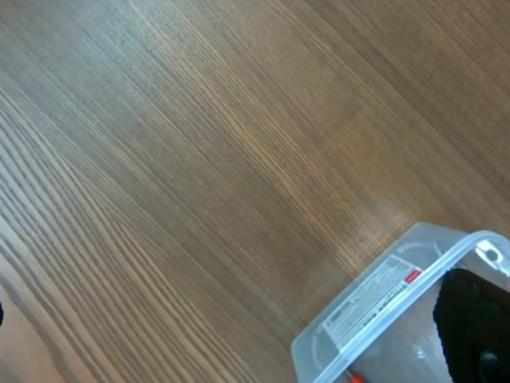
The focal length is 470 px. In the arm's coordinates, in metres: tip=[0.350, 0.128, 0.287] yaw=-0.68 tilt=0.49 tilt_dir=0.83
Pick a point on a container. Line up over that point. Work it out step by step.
Container: pixel (372, 333)
Where the gripper would land: (210, 177)
Gap right in the picture ≈ 0.106 m
Gap up in the picture ≈ -0.093 m
Picture right, in the arm's axes = (cos(yaw), sin(yaw)) = (cos(-0.68), sin(-0.68)) = (0.778, -0.629)
Picture up, in the arm's axes = (-sin(yaw), cos(yaw)) = (0.629, 0.778)
Move = gap right × picture right + gap up × picture up = 0.106 × (0.778, -0.629) + (-0.093) × (0.629, 0.778) = (0.024, -0.139) m
Goal = tip + move = (0.350, 0.128) + (0.024, -0.139) = (0.374, -0.011) m
Distance to move = √(0.024² + (-0.139)²) = 0.141 m
Lined up already (within 0.02 m)? 0.141 ≥ 0.02, so no
